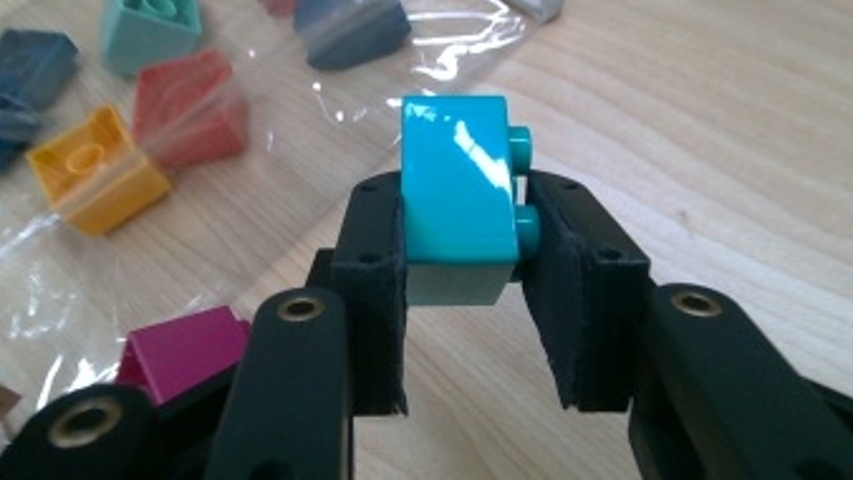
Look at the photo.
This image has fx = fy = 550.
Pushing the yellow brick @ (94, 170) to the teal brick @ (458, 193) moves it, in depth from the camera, closer
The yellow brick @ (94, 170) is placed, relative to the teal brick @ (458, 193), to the left in this shot.
